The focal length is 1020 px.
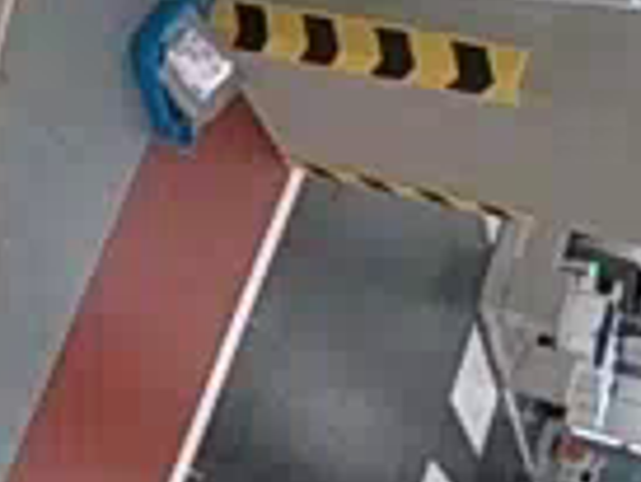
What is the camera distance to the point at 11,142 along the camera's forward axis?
76.98 inches

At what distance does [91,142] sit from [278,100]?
72.9 centimetres

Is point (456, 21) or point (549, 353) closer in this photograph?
point (456, 21)

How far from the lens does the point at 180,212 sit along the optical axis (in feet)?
8.717

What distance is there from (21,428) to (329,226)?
1.733 metres

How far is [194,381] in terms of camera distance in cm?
298.8

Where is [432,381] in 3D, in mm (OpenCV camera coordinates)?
(665, 842, 6078)

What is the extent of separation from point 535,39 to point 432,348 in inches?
147.56

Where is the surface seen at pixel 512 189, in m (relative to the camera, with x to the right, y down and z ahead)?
(0.519, -0.138, 2.791)

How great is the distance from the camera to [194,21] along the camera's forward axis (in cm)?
233.6

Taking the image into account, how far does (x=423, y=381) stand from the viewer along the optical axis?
5808mm

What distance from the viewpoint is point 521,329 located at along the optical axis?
7.811 metres

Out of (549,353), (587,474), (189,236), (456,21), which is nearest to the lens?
(456,21)

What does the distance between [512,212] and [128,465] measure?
1300mm

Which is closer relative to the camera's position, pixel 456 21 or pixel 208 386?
pixel 456 21

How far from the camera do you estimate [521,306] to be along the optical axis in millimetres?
7180

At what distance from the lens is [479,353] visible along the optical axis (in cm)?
730.7

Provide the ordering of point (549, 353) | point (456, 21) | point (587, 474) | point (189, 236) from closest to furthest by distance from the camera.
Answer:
point (456, 21), point (189, 236), point (549, 353), point (587, 474)

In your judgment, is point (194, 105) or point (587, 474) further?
point (587, 474)

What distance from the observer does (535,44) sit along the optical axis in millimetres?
2270

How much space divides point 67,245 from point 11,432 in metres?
0.426

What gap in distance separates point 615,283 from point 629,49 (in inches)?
304.02

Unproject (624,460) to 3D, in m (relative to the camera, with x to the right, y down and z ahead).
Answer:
(4.332, 3.152, 14.552)
